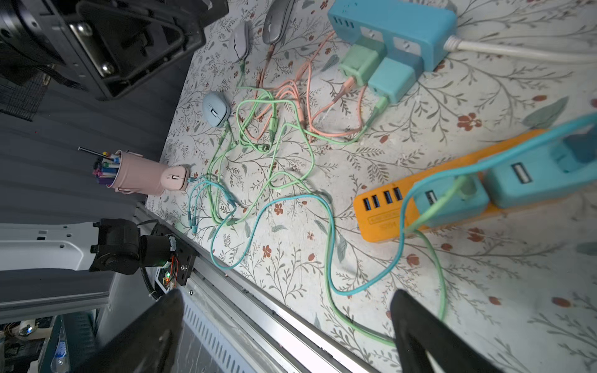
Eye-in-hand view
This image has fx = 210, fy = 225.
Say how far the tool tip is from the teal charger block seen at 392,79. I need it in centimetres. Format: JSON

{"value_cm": 24.4}

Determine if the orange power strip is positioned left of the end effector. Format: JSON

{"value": false}

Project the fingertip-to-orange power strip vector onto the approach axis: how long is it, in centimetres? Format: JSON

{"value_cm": 12.3}

